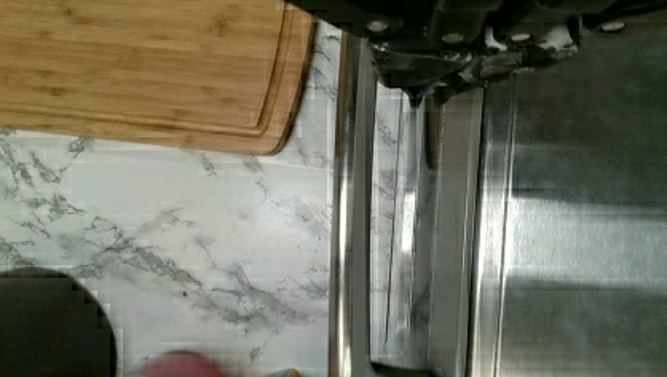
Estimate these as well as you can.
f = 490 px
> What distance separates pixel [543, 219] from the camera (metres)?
Approximately 0.21 m.
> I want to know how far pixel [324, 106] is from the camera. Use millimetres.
Approximately 436 mm.
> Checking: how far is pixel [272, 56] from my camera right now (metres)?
Approximately 0.42 m.
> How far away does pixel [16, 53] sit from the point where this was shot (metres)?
Approximately 0.45 m.
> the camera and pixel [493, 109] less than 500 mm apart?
Yes.
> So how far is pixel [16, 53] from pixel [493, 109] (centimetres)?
Approximately 44 cm.
